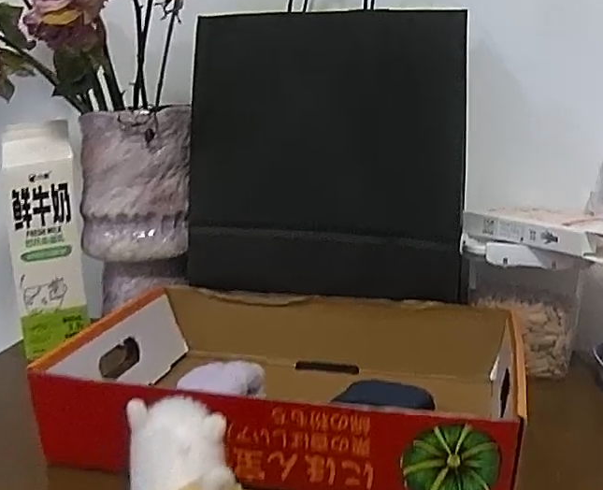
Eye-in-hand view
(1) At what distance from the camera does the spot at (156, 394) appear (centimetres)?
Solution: Looks like 41.6 cm.
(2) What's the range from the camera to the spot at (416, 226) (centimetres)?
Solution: I'd estimate 59.2 cm.
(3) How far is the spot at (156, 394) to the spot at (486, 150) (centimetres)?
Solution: Roughly 42.2 cm in a straight line.
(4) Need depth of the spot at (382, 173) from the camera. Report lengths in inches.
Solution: Approximately 23.4 in.
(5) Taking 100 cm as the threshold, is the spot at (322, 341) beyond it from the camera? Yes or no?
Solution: no
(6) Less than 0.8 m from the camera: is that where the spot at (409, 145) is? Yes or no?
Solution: yes
